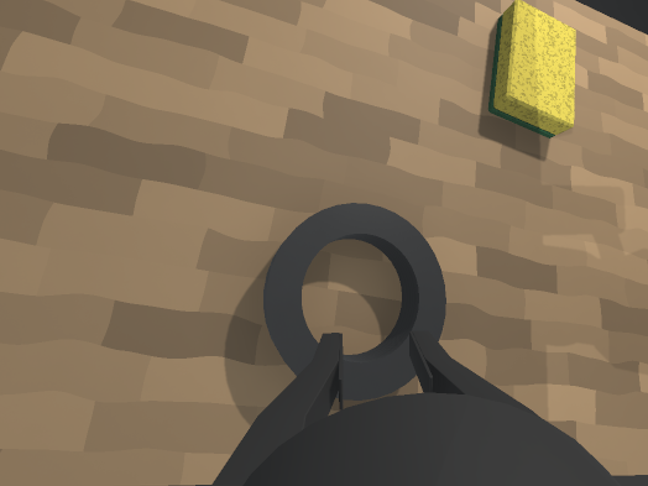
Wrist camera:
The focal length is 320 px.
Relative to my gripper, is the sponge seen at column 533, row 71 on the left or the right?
right

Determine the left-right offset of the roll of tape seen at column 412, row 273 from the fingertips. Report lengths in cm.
right by 3.4

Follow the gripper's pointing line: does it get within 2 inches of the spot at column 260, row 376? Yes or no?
No.

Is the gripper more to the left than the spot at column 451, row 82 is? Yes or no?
Yes.

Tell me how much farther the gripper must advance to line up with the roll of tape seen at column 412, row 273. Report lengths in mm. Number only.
98

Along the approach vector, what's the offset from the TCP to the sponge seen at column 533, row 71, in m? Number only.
0.187

